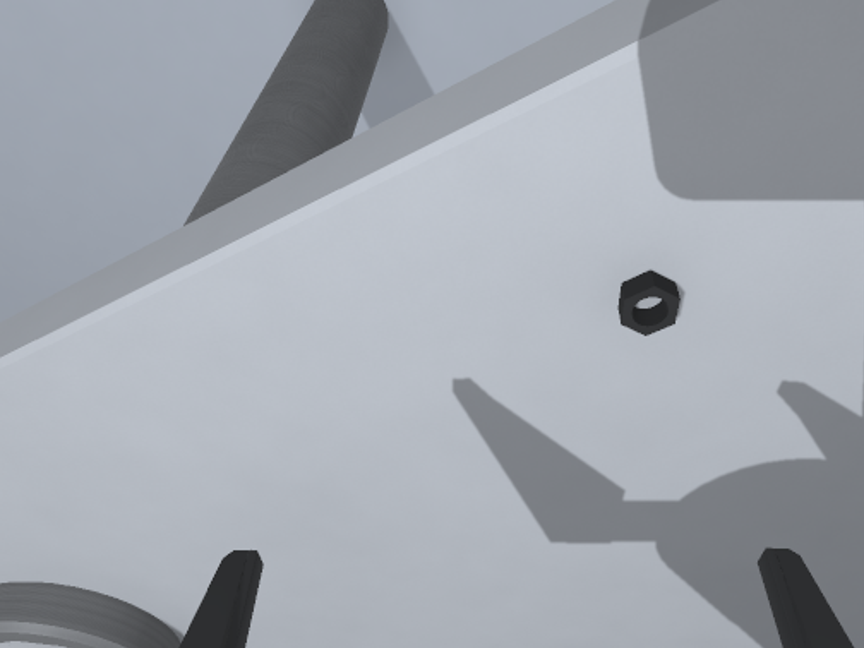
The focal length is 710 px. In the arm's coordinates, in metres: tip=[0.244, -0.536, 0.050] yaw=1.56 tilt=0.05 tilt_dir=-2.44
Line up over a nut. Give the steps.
Nut: pixel (652, 314)
Going straight down, the gripper lands at: (509, 272)
Offset right in the image ≈ 0.035 m
Offset up in the image ≈ -0.010 m
Image right, in the arm's axes = (cos(yaw), sin(yaw)) = (cos(1.56), sin(1.56)) = (0.011, 1.000)
Image up, in the arm's axes = (-sin(yaw), cos(yaw)) = (-1.000, 0.011)
Move = offset right × image right + offset up × image up = 0.035 × (0.011, 1.000) + (-0.010) × (-1.000, 0.011) = (0.010, 0.035) m
New position = tip + move = (0.244, -0.536) + (0.010, 0.035) = (0.254, -0.501) m
Distance to move = √(0.010² + 0.035²) = 0.036 m
Lined up before moving (within 0.02 m)? 0.036 ≥ 0.02, so no
